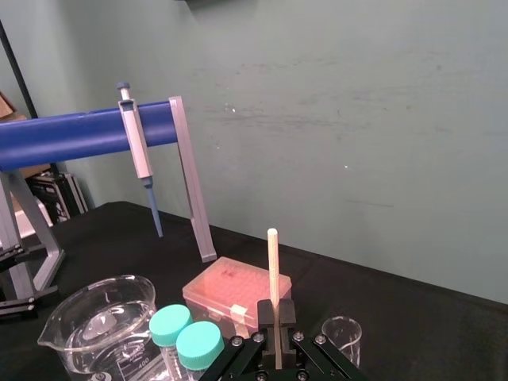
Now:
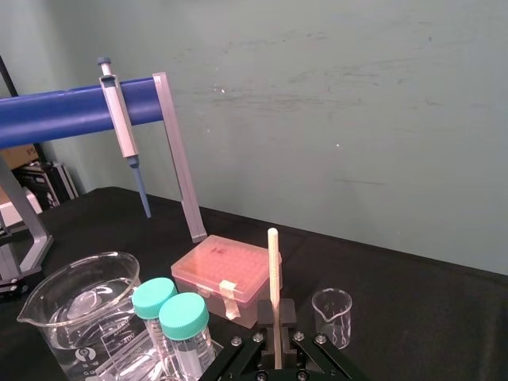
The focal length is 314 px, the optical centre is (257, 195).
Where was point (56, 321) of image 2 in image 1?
[73, 343]
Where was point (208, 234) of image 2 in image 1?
[218, 255]
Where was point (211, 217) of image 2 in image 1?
[221, 236]
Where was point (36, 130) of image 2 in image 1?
[56, 150]
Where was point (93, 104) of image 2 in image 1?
[111, 126]
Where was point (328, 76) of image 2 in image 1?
[337, 100]
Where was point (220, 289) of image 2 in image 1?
[231, 313]
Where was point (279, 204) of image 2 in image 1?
[286, 222]
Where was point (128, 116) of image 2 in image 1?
[144, 138]
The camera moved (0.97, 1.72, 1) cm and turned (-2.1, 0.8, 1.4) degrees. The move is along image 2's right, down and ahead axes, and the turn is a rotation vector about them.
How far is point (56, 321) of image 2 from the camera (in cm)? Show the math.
Match in image 1: (73, 343)
Lens distortion: small
Corrected for the turn = (73, 343) rotated by (2.1, -0.8, -1.4) degrees = (74, 335)
Shift in x = 74 - 56 = 18 px
Pixels from centre = 74 - 257 = -183 px
Depth = (focal length · move right - pixels from centre · move ahead) / shift = (314 · 0.97 - (-183) · 1) / 18 = (304.58 - (-183)) / 18 = 487.58 / 18 = 27.1 cm
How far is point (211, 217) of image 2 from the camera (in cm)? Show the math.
Match in image 1: (221, 236)
Lens distortion: small
Corrected for the turn = (221, 236) rotated by (2.1, -0.8, -1.4) degrees = (218, 225)
Shift in y = 225 - 217 = 8 px, too small to triangulate
Depth ≈ 61.8 cm
